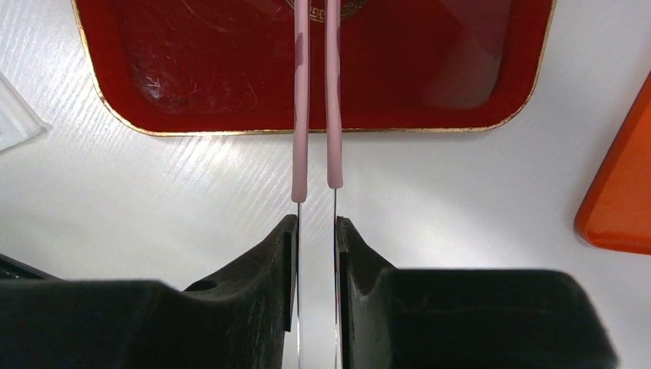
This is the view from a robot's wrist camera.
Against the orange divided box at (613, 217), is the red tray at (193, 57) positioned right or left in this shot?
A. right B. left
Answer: B
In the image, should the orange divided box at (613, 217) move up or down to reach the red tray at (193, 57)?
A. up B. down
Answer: A
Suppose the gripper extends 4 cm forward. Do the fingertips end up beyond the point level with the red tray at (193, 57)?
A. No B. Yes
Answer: A
